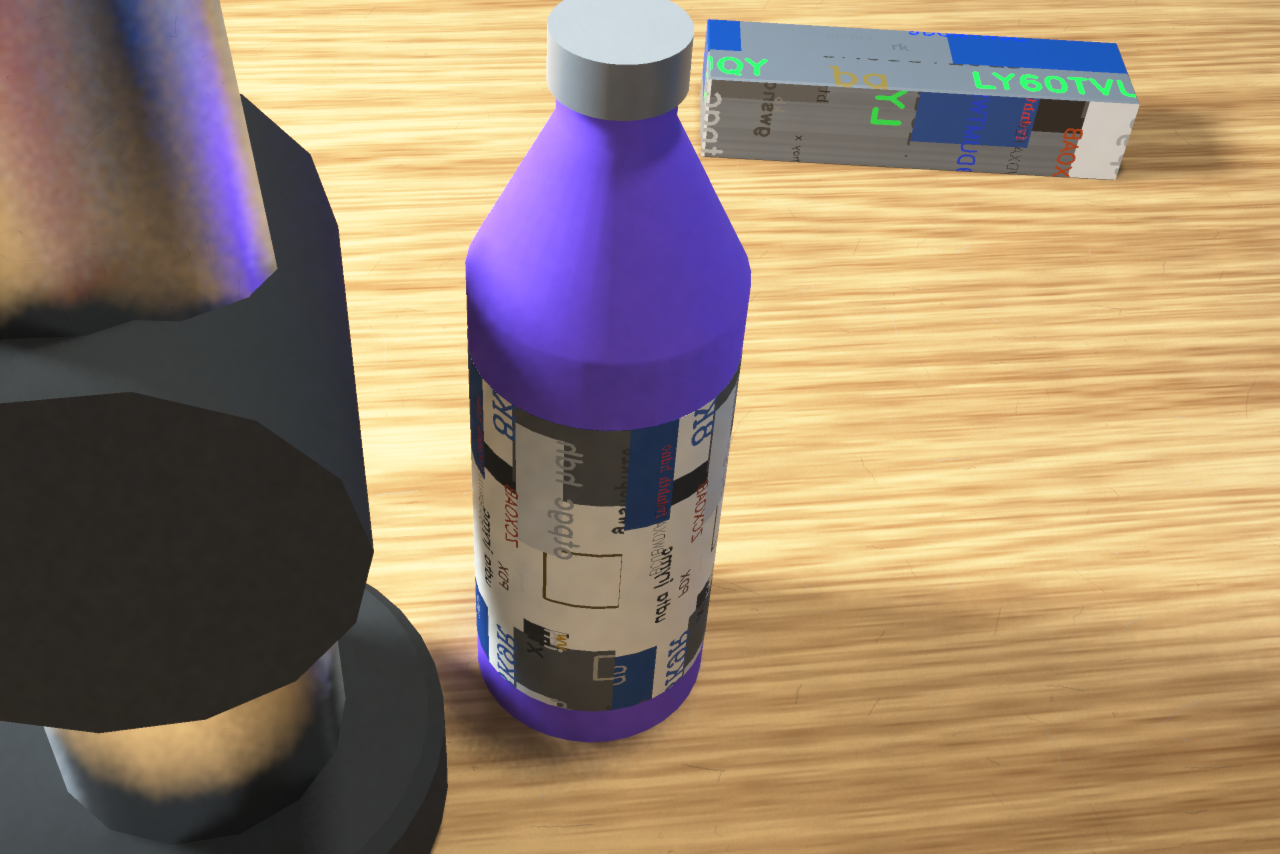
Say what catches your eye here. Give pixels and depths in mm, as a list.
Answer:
- bottle [602, 386]: 340 mm

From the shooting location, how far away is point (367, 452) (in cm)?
51.2

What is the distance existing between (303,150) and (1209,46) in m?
0.53

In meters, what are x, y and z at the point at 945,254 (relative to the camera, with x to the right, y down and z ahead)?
(0.120, -0.067, 0.606)

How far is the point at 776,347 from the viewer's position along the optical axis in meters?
0.56

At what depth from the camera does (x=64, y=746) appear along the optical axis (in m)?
0.35

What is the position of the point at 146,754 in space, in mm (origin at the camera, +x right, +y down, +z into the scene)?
(-109, 72, 342)

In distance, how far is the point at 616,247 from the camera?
32.8 centimetres

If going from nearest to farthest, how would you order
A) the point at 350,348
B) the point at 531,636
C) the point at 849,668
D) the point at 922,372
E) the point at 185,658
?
the point at 185,658 → the point at 350,348 → the point at 531,636 → the point at 849,668 → the point at 922,372

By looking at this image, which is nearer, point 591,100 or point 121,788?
point 591,100

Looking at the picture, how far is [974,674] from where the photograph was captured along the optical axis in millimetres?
460

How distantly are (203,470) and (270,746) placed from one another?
0.12m

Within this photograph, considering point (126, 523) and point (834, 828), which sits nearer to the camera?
point (126, 523)

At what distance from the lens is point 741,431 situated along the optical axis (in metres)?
0.53

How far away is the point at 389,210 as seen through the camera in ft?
1.99

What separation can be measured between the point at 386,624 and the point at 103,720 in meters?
0.12

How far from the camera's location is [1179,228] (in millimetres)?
626

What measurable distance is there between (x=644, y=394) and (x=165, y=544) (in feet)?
0.37
